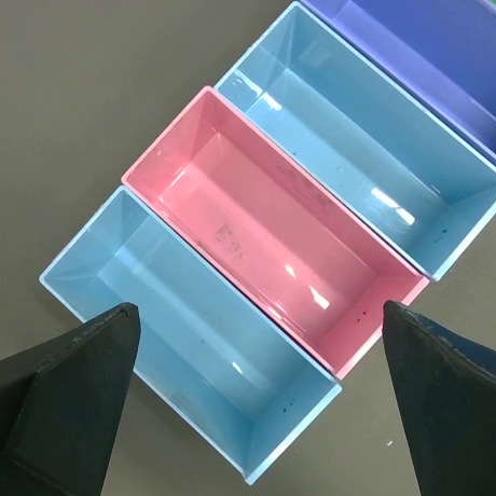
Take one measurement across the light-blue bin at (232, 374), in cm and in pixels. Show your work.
Physical span ~ 16.7 cm
Edge pixels: (80, 231), (296, 436)
Apparent span = sqrt((296 - 80)**2 + (436 - 231)**2) = 298 px
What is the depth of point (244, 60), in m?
0.243
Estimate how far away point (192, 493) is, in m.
0.302
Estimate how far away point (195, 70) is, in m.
0.316
